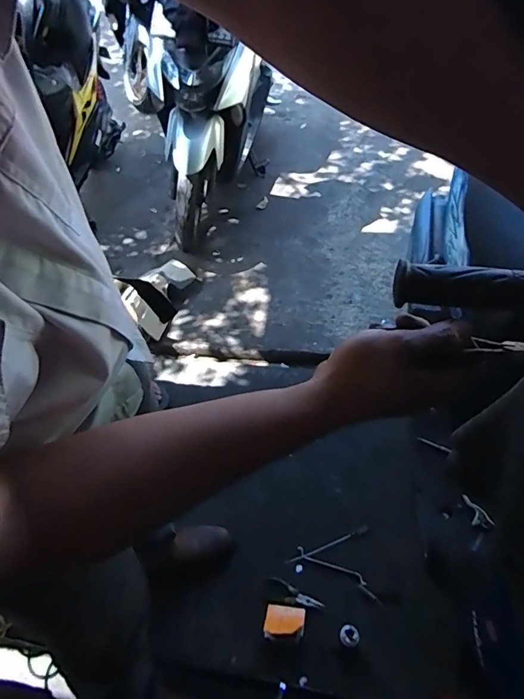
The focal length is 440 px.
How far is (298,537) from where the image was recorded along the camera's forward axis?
1239 millimetres

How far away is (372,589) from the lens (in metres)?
1.123

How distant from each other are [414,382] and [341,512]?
3.490 ft

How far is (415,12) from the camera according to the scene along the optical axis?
0.201 metres

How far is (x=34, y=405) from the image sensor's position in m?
0.315

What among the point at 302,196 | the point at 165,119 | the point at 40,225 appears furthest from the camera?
the point at 302,196

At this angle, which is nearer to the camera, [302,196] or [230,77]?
[230,77]

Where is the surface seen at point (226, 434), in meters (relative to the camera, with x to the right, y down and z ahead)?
(-0.026, 0.063, 0.326)

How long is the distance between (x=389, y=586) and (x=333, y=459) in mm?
374

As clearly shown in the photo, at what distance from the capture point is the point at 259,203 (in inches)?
95.15

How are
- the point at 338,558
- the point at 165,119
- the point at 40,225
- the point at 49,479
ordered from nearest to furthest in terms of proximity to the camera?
1. the point at 40,225
2. the point at 49,479
3. the point at 338,558
4. the point at 165,119

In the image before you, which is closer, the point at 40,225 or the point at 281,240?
the point at 40,225

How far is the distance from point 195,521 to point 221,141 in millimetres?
1494

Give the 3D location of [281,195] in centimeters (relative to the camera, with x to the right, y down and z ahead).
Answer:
(10.8, -85.8, 245.7)

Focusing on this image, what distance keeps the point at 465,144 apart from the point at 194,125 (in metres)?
1.809

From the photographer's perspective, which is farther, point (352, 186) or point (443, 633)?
point (352, 186)

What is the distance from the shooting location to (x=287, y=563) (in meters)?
1.186

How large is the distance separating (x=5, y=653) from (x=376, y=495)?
104.8 centimetres

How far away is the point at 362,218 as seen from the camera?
225.9cm

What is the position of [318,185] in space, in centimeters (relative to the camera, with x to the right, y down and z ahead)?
(31.3, -91.3, 245.3)

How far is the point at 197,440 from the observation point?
0.328 m

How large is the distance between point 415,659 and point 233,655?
425 mm

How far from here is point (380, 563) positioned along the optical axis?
1.151 m
